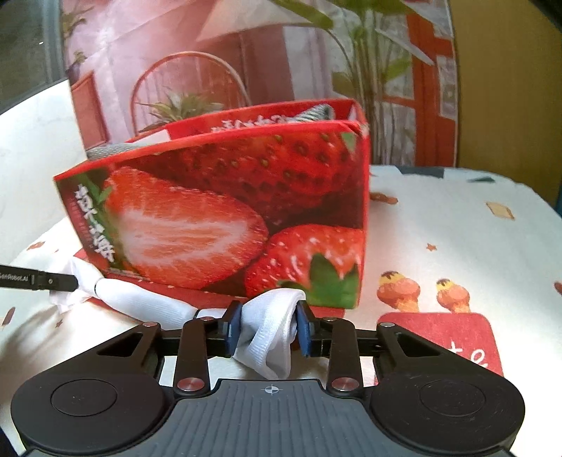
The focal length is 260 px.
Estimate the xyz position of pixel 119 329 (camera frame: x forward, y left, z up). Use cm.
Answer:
(18.6, 12.6, -7.0)

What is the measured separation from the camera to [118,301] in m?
0.179

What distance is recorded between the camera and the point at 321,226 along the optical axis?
0.494ft

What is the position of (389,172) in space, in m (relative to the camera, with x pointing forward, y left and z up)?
(0.415, -0.210, 0.129)

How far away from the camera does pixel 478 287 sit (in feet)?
0.559

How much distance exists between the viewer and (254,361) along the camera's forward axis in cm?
11.8

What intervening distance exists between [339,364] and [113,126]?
3.203ft

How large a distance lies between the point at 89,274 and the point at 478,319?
0.352 metres

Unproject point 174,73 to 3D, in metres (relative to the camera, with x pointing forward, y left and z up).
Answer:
(0.575, 0.261, 0.473)

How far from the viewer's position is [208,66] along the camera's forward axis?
1.797 ft

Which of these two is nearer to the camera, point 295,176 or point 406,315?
point 295,176

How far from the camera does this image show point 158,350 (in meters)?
0.078

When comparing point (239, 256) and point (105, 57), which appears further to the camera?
point (105, 57)

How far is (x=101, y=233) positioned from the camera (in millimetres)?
229

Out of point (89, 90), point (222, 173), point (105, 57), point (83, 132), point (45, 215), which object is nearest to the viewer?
point (222, 173)

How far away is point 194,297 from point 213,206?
0.091 metres

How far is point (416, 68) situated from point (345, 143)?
1.743 ft

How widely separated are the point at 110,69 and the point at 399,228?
0.935 m

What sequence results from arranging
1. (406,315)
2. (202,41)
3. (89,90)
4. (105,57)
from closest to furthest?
(406,315) < (202,41) < (105,57) < (89,90)

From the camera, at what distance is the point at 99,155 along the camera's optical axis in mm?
228

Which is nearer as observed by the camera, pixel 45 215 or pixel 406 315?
pixel 406 315

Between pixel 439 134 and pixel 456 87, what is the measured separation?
128 millimetres

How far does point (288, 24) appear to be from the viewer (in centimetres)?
44.0
